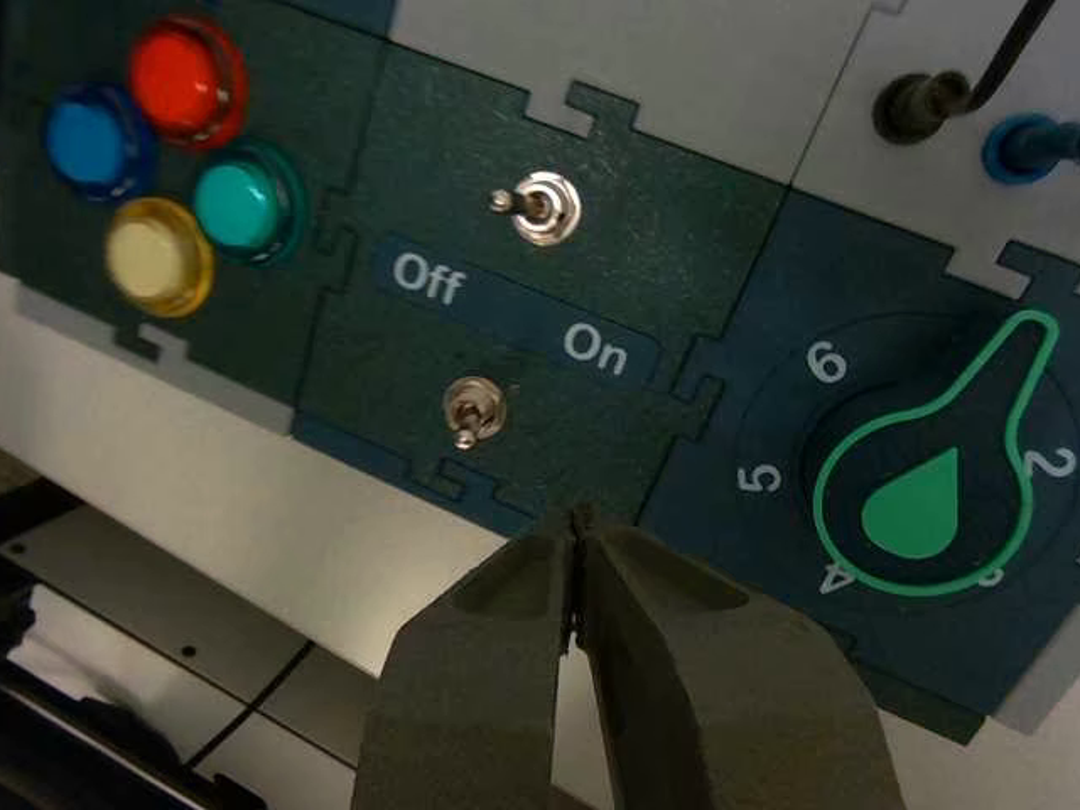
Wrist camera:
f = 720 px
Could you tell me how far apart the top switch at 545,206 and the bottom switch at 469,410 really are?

approx. 2.2 in

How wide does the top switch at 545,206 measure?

approx. 0.7 in

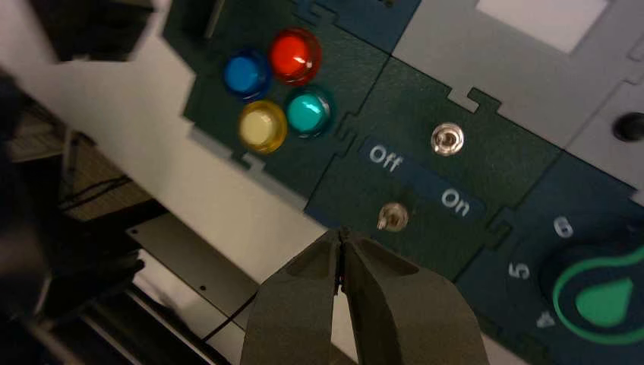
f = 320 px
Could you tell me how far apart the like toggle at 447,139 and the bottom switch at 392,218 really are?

approx. 2.1 in

